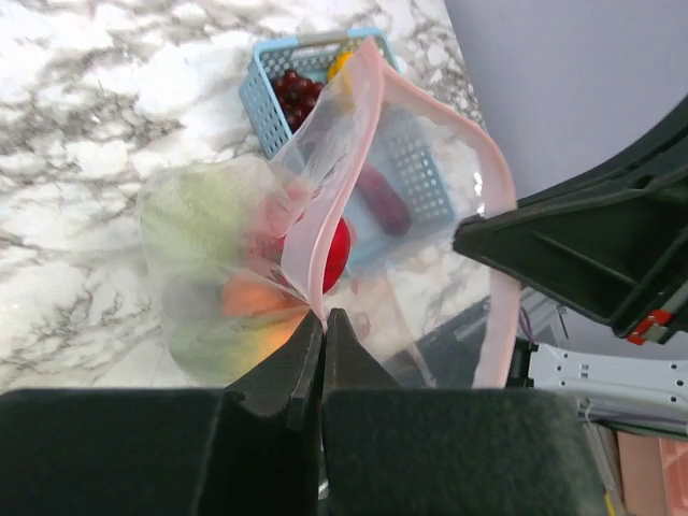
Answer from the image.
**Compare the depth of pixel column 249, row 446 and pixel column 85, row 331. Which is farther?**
Pixel column 85, row 331

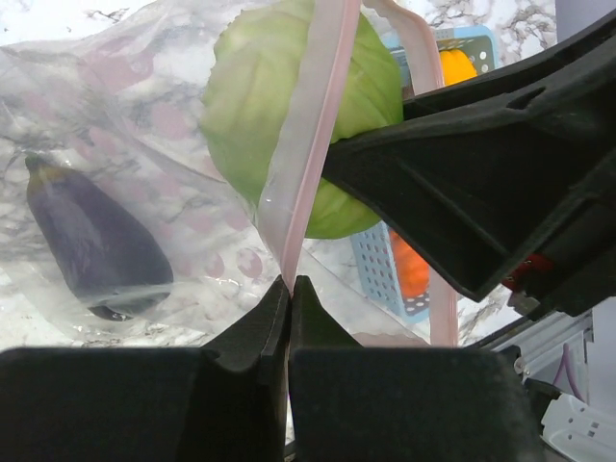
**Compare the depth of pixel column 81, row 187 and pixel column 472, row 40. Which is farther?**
Pixel column 472, row 40

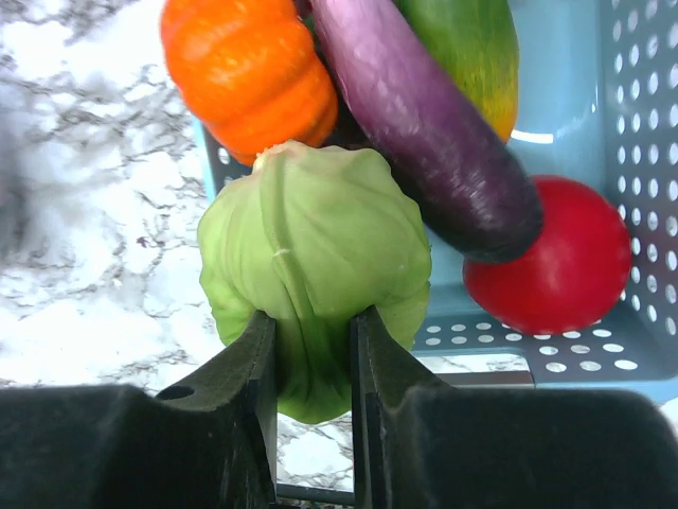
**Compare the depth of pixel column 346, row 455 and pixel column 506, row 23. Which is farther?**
Pixel column 346, row 455

